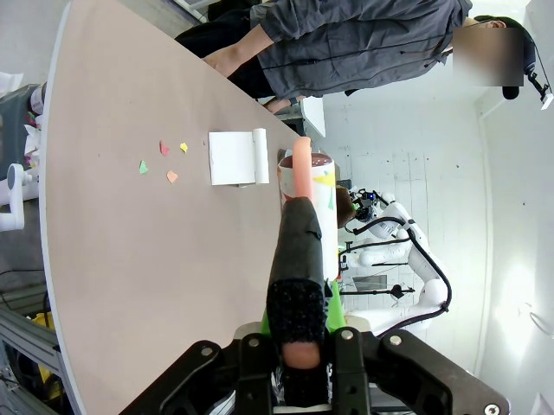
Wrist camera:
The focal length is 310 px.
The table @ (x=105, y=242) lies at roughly 0.33 m from the camera.
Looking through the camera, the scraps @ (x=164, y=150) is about 0.44 m away.
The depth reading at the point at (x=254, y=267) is 0.76 m.
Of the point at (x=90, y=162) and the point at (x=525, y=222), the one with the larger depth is the point at (x=525, y=222).
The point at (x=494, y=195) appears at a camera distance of 3.18 m.
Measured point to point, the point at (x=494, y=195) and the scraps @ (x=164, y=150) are 3.87 m apart.
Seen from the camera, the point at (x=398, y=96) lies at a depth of 3.71 m.
